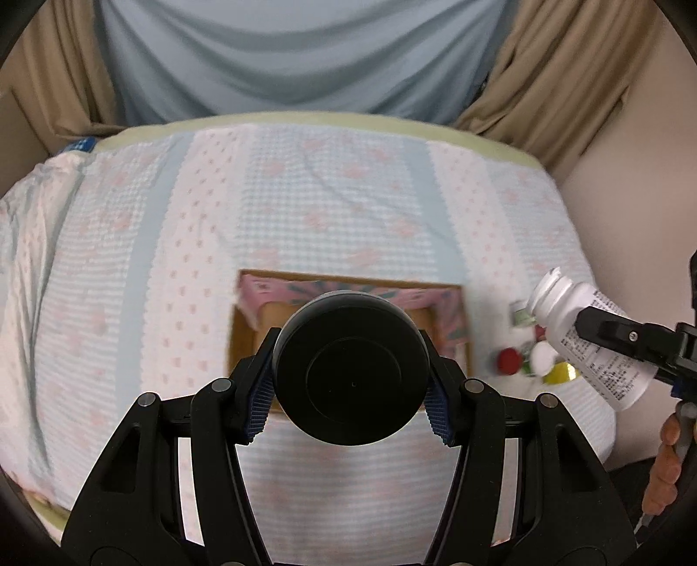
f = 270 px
Q1. What is the depth value of point (x=155, y=439)?
A1. 48 millimeters

Q2. Pick the farther one: point (x=206, y=74) or point (x=345, y=346).
A2. Point (x=206, y=74)

Q3. Which of point (x=408, y=149) and point (x=397, y=247) is the camera farther from?
A3. Point (x=408, y=149)

Q4. What distance is point (x=455, y=330) from the camera at?
A4. 377 millimeters

Q5. Between point (x=397, y=247) and point (x=155, y=439), how far is it?
A5. 477 millimeters

Q6. Tell me how far into the scene point (x=208, y=218) sits, measured from the camera.
A6. 460 millimeters

Q7. Taking depth into account, what's the distance between point (x=208, y=218) and point (x=206, y=74)?
A7. 505 millimeters

